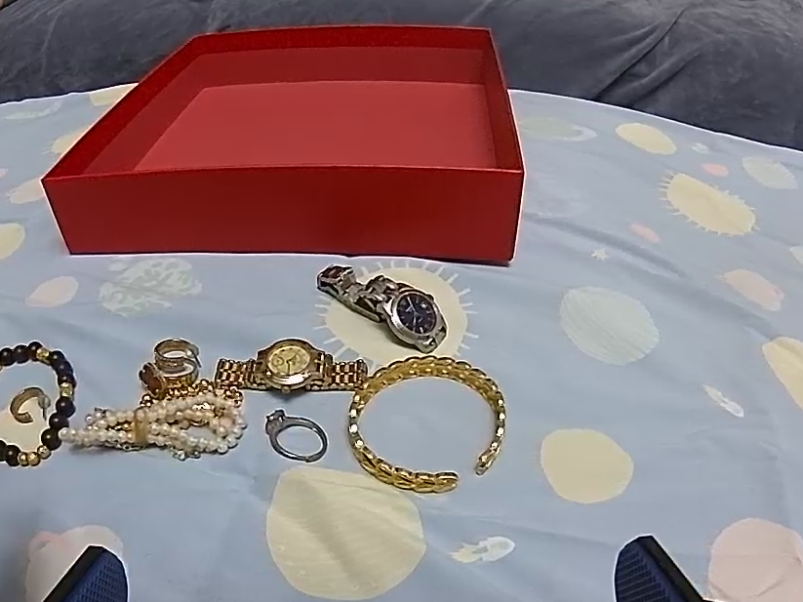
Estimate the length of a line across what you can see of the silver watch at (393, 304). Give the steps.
True size ≈ 5.9 cm
Opposite edges: (334, 265), (444, 338)
Apparent size = √((444 - 334)² + (338 - 265)²) = 132 px
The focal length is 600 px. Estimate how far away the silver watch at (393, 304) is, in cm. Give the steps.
Depth = focal length · true size / apparent size = 600 · 5.9 / 132 = 26.8 cm
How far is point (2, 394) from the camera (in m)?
0.23
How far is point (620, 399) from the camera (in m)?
0.22
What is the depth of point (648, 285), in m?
0.27
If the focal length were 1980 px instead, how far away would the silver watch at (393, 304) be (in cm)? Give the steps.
Depth = focal length · true size / apparent size = 1980 · 5.9 / 132 = 88.5 cm
